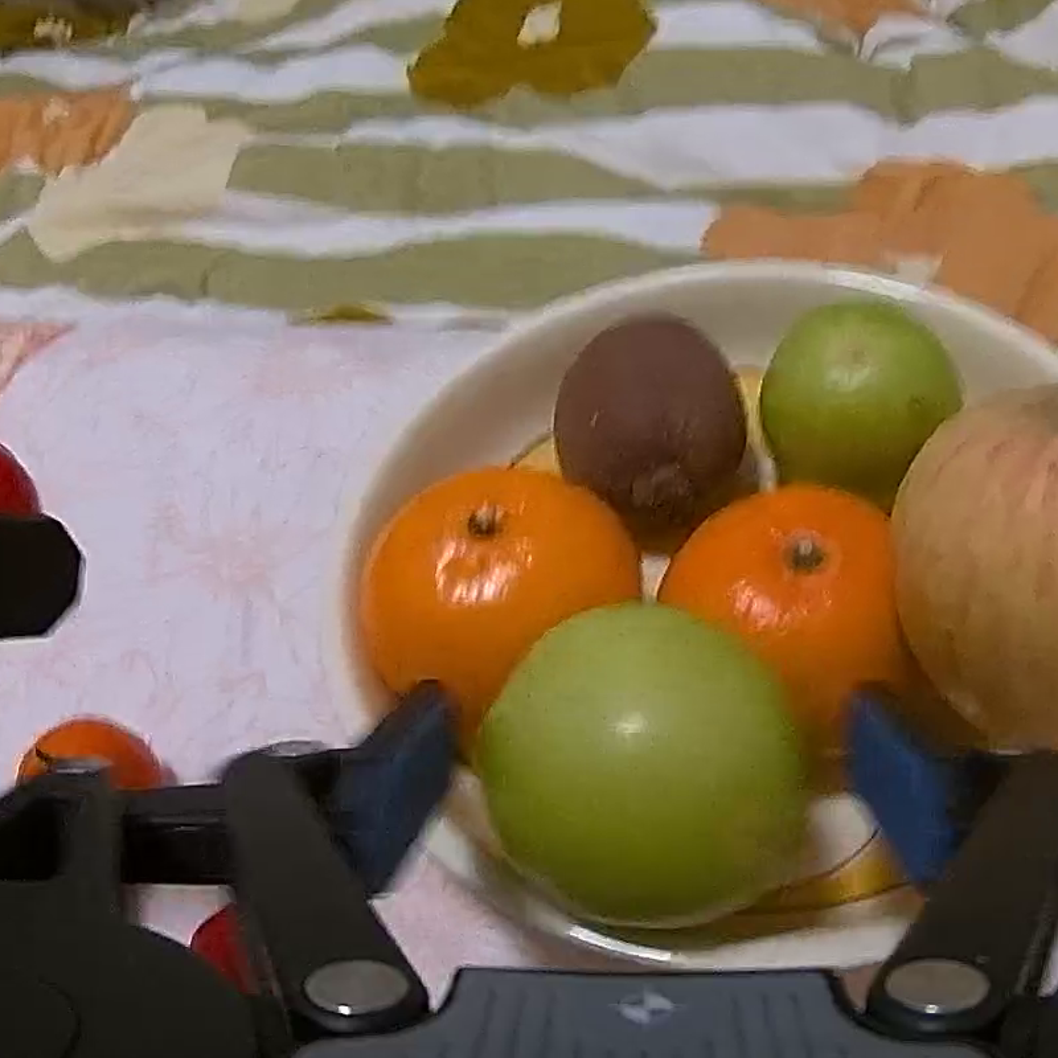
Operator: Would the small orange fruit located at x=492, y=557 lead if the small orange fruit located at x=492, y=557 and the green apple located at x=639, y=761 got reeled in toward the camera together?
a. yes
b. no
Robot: b
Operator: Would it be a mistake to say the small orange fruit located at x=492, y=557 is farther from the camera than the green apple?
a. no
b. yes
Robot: a
